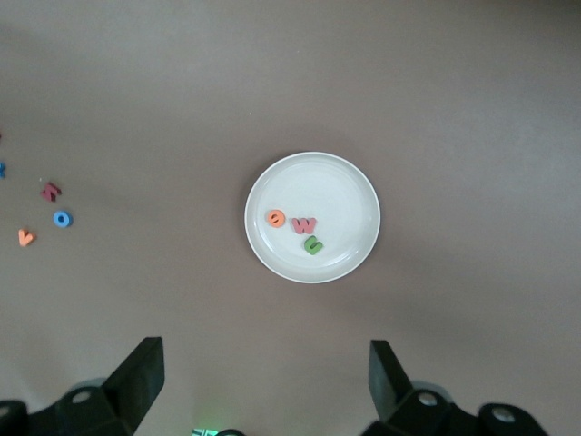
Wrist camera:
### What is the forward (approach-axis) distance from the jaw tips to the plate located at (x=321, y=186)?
14.4 inches

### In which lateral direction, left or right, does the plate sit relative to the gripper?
Right

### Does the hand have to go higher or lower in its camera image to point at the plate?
Up

